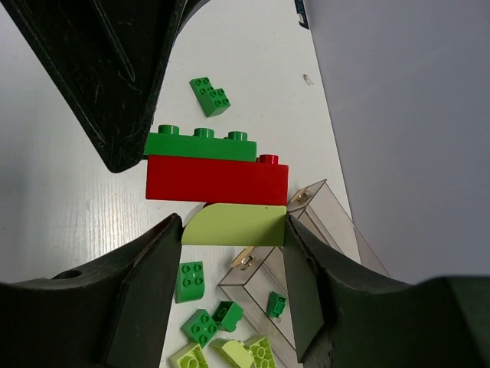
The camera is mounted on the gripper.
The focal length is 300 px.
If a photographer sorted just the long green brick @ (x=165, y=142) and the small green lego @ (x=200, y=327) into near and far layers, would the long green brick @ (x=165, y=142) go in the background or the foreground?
the foreground
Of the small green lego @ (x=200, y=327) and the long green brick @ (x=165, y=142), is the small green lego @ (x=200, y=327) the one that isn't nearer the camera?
yes
